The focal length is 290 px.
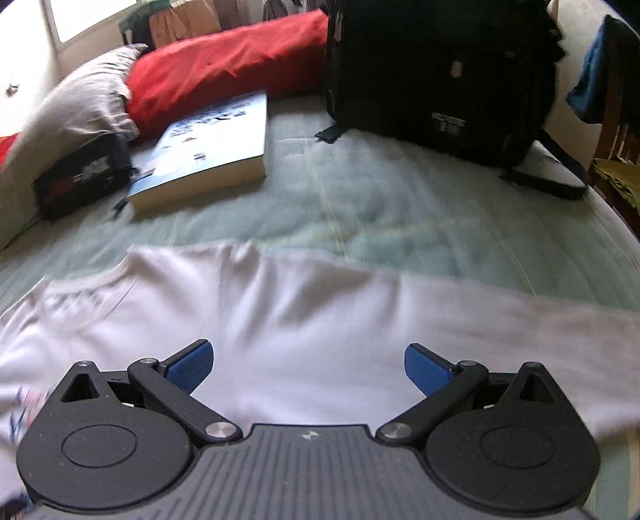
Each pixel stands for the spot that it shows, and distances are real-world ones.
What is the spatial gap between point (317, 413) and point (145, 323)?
15.0cm

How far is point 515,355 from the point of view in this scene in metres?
0.163

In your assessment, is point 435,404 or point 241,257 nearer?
point 435,404

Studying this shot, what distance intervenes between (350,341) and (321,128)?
0.323 m

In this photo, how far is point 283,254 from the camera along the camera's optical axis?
0.229m

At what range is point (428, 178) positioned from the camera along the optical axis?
29.5cm

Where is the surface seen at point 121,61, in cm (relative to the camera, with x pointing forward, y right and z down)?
(54.7, -53.4, -60.5)

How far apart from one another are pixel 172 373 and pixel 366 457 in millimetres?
73

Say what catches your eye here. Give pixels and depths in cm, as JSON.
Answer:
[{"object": "shirt", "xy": [320, 316], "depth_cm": 19.5}]

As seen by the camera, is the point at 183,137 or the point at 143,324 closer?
the point at 143,324

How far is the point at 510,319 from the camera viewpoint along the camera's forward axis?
0.181 metres

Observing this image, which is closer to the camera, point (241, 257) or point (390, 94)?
point (241, 257)

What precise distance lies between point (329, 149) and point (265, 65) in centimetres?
27.0

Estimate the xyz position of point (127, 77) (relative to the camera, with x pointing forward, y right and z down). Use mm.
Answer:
(523, -461, -501)

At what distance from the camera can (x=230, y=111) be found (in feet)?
1.373

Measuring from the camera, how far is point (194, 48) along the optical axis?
1.808 ft

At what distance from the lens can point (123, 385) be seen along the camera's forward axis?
7.4cm

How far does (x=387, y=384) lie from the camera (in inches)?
6.32
